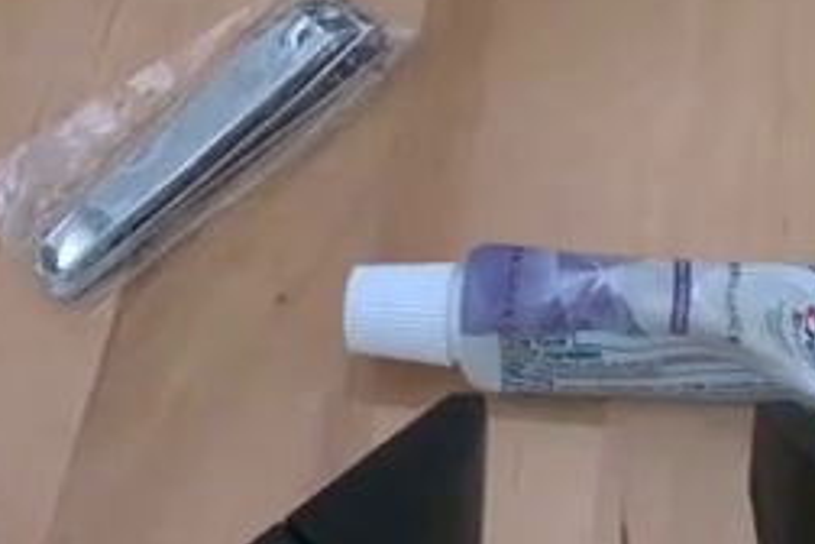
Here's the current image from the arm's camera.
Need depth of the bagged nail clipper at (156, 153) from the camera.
Roughly 201 millimetres
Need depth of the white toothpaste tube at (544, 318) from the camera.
Roughly 166 millimetres
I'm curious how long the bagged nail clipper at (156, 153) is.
Roughly 81 millimetres
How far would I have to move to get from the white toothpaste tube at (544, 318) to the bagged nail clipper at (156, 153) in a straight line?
Roughly 87 millimetres
